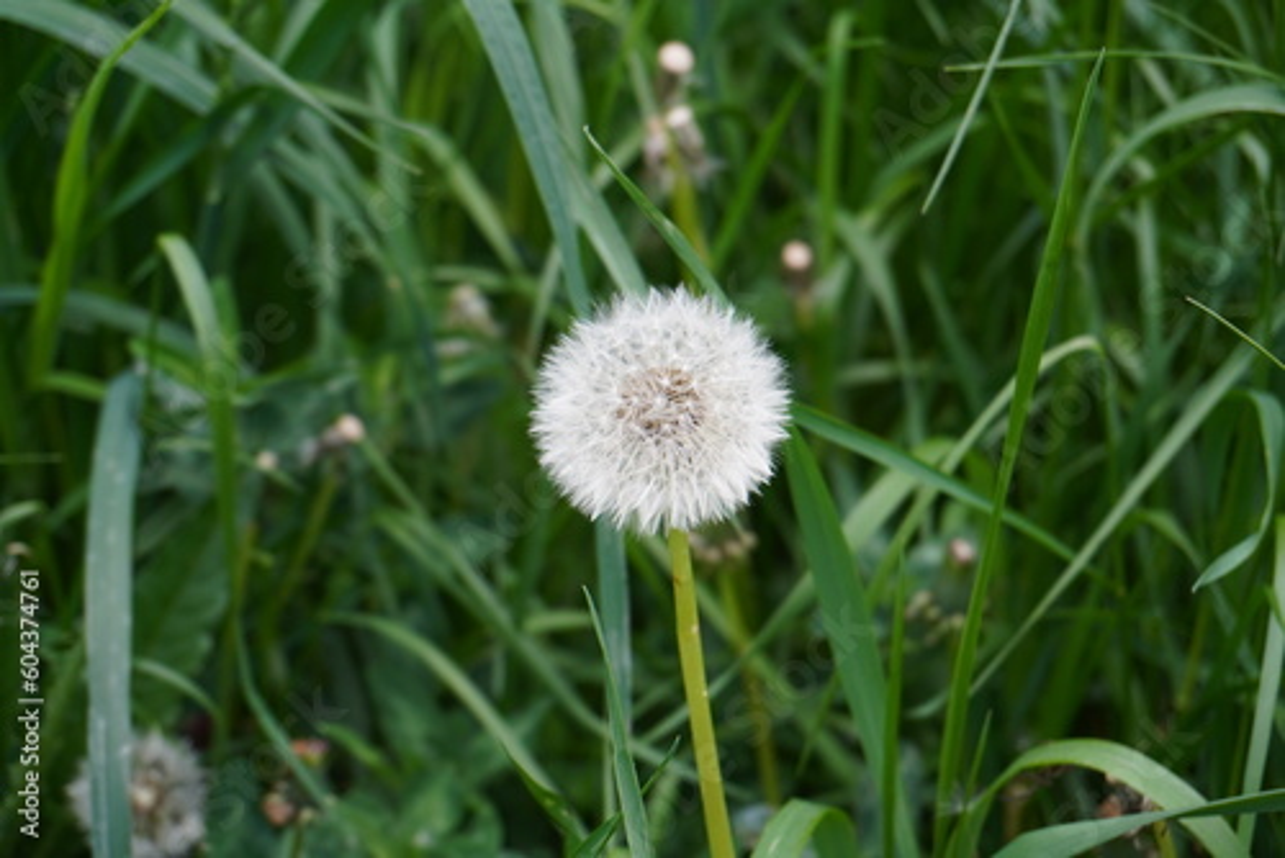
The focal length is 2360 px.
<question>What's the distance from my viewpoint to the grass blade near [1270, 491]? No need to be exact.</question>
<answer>~44 cm</answer>
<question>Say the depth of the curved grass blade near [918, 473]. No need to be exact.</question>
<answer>~44 cm</answer>
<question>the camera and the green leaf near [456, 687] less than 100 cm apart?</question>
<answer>yep</answer>
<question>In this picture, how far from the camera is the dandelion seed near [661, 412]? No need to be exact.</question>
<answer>~39 cm</answer>
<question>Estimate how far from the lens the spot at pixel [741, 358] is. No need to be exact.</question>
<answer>~40 cm</answer>
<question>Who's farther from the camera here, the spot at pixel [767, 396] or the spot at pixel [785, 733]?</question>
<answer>the spot at pixel [785, 733]</answer>
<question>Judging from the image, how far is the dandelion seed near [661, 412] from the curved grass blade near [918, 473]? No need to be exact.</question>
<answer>~7 cm</answer>
